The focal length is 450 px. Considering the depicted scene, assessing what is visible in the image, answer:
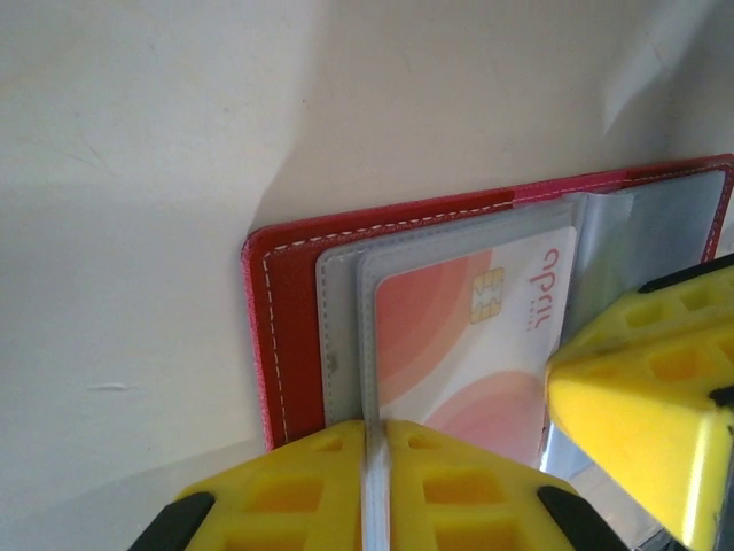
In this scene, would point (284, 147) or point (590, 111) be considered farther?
point (590, 111)

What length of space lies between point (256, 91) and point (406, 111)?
0.090 ft

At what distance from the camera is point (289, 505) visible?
7.1 cm

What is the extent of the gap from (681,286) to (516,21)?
0.082m

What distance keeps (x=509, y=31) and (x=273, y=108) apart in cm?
5.0

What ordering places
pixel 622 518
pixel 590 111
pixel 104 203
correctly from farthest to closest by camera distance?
pixel 622 518, pixel 590 111, pixel 104 203

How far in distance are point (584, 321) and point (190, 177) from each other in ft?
0.359

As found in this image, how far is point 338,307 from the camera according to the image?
0.082 meters

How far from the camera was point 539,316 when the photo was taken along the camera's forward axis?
112mm

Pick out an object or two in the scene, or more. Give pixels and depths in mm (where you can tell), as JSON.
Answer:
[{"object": "sleeved white-and-orange chip credit card", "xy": [459, 333], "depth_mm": 98}, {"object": "clear plastic sleeve", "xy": [342, 333]}]

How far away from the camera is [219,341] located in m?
0.077

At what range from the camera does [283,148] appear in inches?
2.79

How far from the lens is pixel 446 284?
0.091 metres

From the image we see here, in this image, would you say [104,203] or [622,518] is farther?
[622,518]

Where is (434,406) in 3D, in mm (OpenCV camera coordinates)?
(15, 30, 102)

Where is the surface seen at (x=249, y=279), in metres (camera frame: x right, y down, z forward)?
(-0.019, 0.001, 0.073)

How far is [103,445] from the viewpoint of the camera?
7.3 cm

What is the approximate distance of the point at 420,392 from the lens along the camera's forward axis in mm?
98
